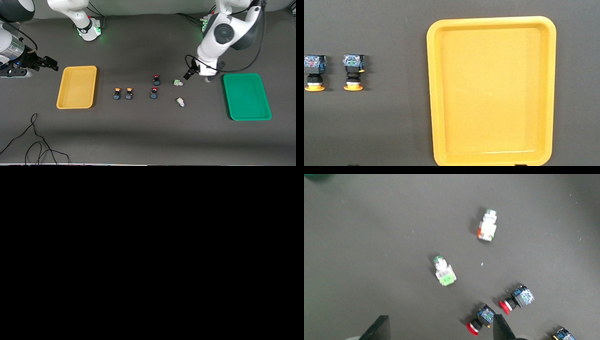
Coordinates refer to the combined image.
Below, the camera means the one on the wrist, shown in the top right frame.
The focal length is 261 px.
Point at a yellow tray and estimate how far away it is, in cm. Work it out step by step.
Position in the image: (491, 91)
Endpoints: (430, 95), (554, 91)
Apparent size = √((554 - 430)² + (95 - 91)²) = 124 px
Actual size ≈ 26.6 cm
Depth = focal length × actual size / apparent size = 261 × 26.6 / 124 = 56.0 cm
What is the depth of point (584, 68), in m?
0.57
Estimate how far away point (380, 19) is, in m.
0.56
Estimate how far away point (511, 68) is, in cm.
57.3
